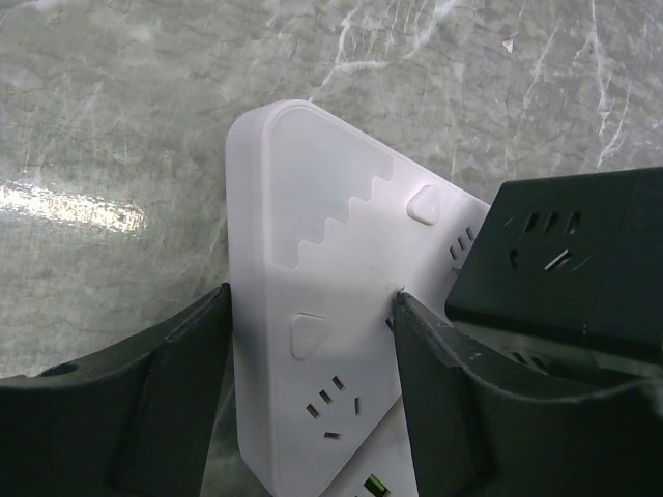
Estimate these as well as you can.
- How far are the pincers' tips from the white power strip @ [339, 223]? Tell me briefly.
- 0.033 m, roughly.
